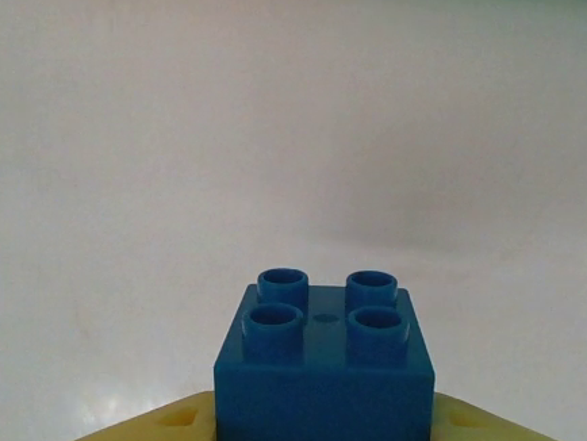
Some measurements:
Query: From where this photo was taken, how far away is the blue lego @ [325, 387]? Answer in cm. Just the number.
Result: 7.4
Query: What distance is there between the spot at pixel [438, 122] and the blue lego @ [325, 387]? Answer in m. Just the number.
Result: 0.107
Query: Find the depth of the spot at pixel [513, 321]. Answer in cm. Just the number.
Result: 16.1
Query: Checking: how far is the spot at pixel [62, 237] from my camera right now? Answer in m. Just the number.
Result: 0.183
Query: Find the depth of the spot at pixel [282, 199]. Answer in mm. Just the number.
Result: 169
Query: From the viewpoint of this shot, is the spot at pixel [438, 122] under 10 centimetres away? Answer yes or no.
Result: No.
